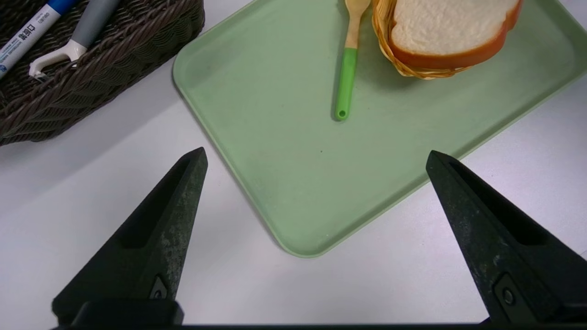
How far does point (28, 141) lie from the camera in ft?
1.122

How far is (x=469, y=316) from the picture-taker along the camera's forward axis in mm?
288

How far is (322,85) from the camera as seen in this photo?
0.323 m

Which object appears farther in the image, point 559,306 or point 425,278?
point 425,278

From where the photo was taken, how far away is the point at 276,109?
0.323m

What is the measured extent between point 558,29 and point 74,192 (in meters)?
0.560

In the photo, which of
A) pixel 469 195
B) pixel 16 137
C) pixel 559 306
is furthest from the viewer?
pixel 16 137

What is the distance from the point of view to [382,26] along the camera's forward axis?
0.926ft

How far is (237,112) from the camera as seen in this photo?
326 millimetres

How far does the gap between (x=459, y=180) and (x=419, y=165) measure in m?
0.218

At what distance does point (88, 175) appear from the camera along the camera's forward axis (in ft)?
1.090

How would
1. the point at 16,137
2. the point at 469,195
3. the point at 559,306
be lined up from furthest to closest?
1. the point at 16,137
2. the point at 469,195
3. the point at 559,306

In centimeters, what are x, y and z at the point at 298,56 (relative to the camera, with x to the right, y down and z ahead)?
(0.6, -12.3, 32.8)

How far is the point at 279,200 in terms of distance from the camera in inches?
12.28

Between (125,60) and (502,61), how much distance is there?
15.05 inches

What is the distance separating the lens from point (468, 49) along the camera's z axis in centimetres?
24.3

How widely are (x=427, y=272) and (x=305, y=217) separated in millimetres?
134

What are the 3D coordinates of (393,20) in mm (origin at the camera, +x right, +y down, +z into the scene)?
(98, -143, 286)

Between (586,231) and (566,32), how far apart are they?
0.681 feet

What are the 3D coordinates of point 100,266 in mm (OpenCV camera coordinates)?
(-45, 23, 69)

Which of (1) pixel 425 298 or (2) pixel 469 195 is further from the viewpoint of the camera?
(1) pixel 425 298

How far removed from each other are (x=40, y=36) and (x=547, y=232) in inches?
18.26

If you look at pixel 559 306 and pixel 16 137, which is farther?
pixel 16 137
